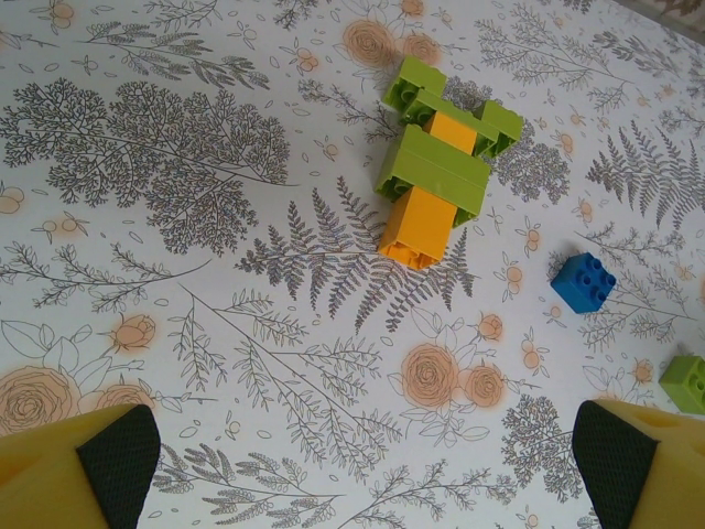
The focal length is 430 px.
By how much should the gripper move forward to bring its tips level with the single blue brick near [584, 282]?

Around 204 mm to go.

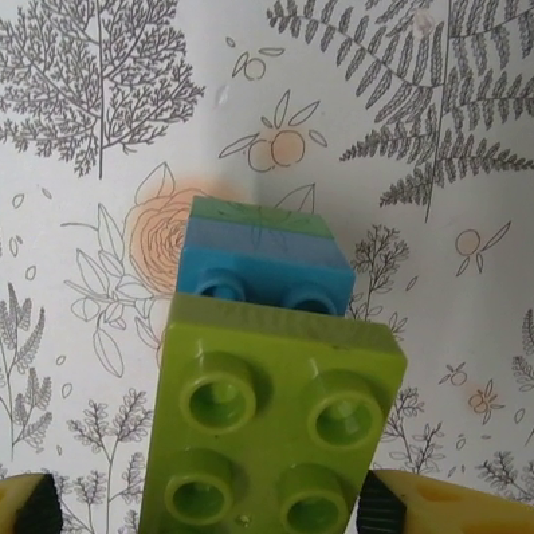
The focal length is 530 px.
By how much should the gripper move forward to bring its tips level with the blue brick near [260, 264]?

Around 29 mm to go.

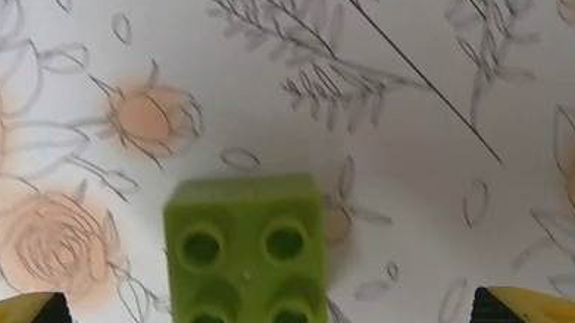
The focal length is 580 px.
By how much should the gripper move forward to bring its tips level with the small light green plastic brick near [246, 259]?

Around 20 mm to go.

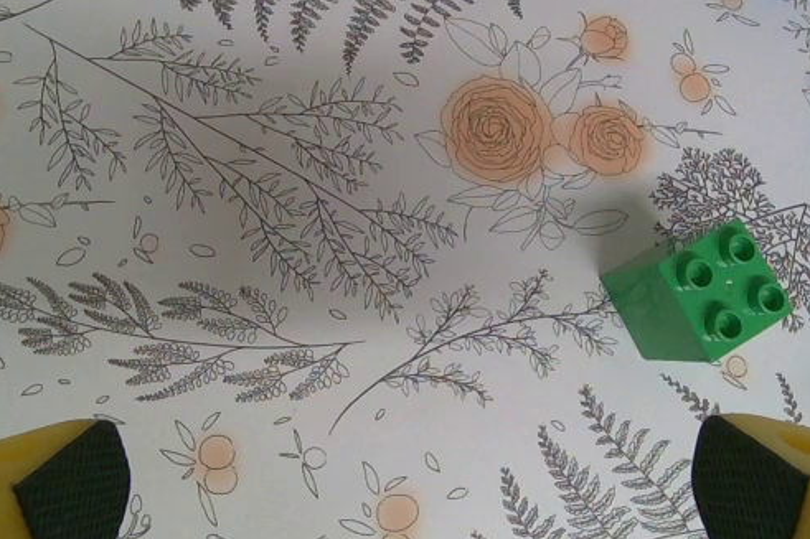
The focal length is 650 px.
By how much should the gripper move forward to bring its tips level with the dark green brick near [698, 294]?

Around 85 mm to go.

